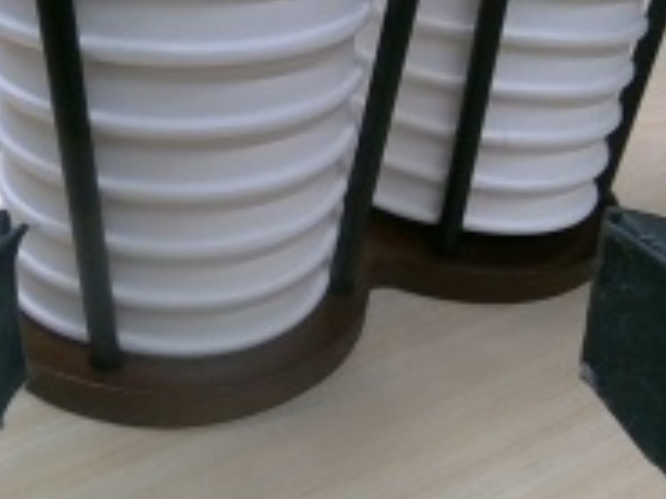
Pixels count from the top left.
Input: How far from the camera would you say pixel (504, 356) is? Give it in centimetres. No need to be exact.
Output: 22
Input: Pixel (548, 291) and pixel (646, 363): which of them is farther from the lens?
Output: pixel (548, 291)
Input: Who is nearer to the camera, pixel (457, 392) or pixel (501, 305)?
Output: pixel (457, 392)
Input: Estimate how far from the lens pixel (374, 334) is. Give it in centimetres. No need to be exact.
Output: 22
